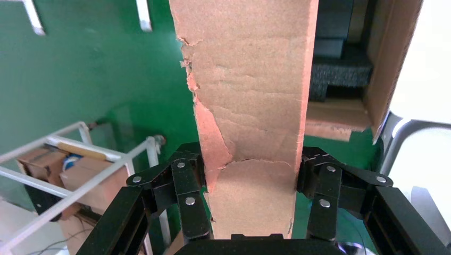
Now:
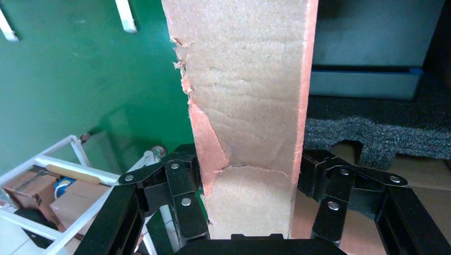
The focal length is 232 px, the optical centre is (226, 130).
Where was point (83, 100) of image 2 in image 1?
[94, 90]
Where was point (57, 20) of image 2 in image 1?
[82, 18]
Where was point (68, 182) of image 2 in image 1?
[76, 158]
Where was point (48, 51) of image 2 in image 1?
[69, 44]
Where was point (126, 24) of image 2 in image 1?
[144, 23]
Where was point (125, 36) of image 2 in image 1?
[140, 33]
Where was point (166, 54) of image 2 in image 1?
[174, 53]
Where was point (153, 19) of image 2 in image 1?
[166, 20]
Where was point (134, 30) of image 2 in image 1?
[150, 29]
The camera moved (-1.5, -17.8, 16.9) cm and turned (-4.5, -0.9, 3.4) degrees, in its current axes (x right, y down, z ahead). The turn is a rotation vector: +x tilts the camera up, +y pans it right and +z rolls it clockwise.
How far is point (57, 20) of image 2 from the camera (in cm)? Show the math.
In image 1: (82, 18)
Lens distortion: small
With the camera's turn undone = (82, 18) rotated by (4.5, 0.9, -3.4) degrees = (74, 5)
Shift in x = 74 - 57 = 17 px
Pixels from centre = 74 - 226 = -152 px
Depth = (focal length · move right - pixels from centre · move ahead) / shift = (232 · (-1.5) - (-152) · 16.9) / 17 = (-348 - (-2568.8)) / 17 = 2220.8 / 17 = 130.6 cm
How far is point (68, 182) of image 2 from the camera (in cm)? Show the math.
In image 1: (76, 158)
Lens distortion: small
With the camera's turn undone = (76, 158) rotated by (4.5, 0.9, -3.4) degrees = (84, 148)
Shift in y = 148 - 182 = -34 px
Pixels from centre = 148 - 130 = 18 px
Depth = (focal length · move down - pixels from centre · move ahead) / shift = (232 · (-17.8) - 18 · 16.9) / (-34) = (-4129.6 - 304.2) / (-34) = -4433.8 / (-34) = 130.4 cm
